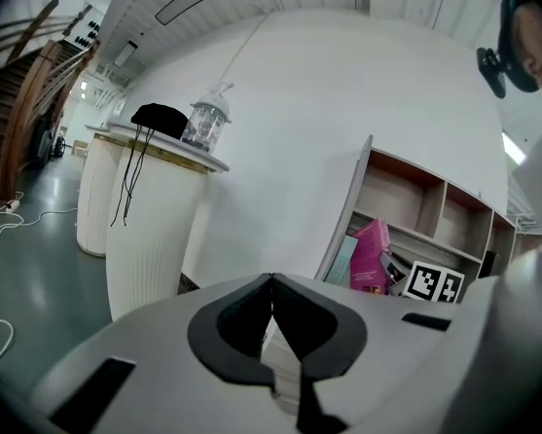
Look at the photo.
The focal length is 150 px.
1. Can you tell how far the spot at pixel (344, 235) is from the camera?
41.4 cm
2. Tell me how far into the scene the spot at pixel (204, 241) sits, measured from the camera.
77.0 cm
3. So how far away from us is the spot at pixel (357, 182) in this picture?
42.5 cm
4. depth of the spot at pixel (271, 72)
65.8 cm
